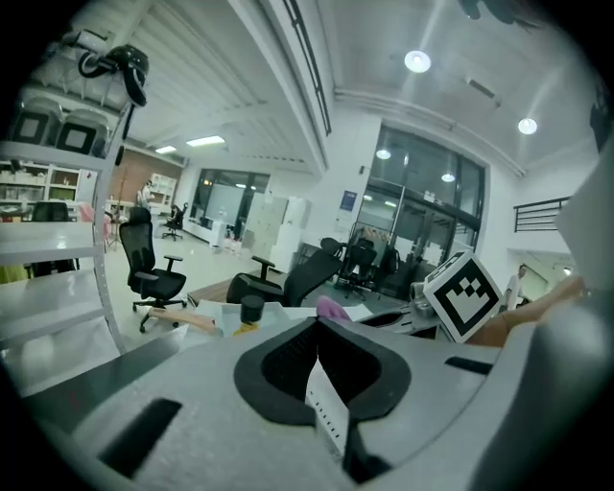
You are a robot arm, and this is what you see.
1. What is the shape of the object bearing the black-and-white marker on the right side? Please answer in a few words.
A cube with rounded edges
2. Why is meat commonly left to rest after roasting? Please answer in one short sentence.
Resting helps the meat retain its juices when it is carved.
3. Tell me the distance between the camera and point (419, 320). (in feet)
0.4 ft
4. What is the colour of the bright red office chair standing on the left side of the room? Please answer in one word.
Black
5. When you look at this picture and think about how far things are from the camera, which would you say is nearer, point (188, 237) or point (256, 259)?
point (256, 259)
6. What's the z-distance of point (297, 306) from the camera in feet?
3.6 ft
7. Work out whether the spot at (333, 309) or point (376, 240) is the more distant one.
point (376, 240)
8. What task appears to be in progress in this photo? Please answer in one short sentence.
A gripper appears to be handling items at a cluttered table, though the exact task is unclear.
